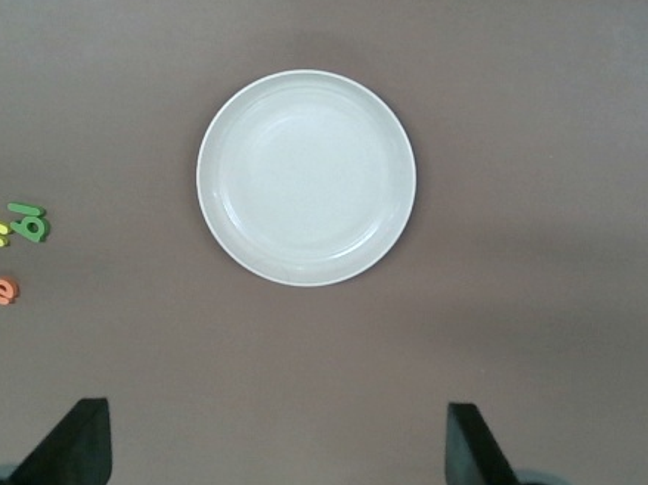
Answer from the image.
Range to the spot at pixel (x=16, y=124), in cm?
53.5 centimeters
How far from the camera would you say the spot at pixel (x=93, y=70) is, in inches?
20.5 inches
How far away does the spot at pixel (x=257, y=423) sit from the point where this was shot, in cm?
60.7 centimeters
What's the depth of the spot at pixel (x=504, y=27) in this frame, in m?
0.499 meters
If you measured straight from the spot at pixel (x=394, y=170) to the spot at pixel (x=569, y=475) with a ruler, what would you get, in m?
0.374 meters
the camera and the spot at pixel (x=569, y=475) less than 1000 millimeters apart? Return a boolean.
true
